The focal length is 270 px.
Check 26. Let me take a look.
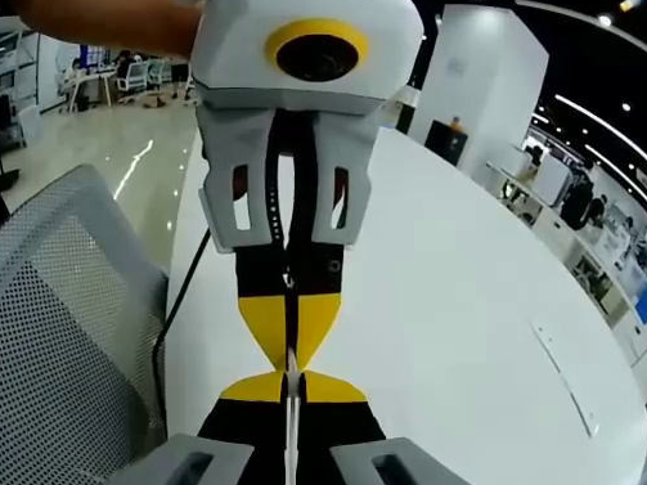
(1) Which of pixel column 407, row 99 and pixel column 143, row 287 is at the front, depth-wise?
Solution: Pixel column 143, row 287
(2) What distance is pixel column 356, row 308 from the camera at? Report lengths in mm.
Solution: 330 millimeters
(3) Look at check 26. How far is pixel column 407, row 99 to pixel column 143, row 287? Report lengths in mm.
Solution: 3828 millimeters
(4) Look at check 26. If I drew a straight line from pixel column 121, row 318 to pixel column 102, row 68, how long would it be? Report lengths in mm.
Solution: 5633 millimeters
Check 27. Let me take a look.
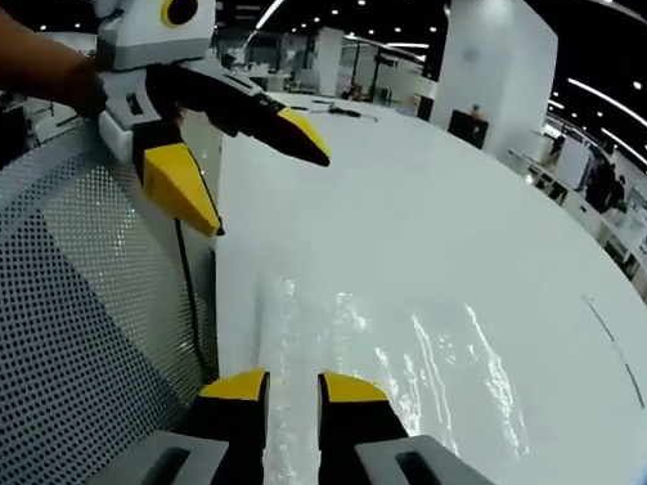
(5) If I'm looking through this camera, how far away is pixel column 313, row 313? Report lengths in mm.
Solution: 217 millimeters
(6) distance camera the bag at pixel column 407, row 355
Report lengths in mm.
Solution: 198 millimeters
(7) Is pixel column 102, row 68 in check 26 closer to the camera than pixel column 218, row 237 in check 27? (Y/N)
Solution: N
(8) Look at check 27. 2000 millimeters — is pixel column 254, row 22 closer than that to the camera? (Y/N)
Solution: N
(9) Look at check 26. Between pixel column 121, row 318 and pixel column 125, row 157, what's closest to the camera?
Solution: Pixel column 121, row 318
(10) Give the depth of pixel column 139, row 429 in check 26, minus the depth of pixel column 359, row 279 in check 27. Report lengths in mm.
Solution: -112 millimeters
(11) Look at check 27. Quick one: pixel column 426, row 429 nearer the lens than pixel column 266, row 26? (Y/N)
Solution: Y
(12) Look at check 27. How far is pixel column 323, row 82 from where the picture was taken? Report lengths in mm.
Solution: 5526 millimeters
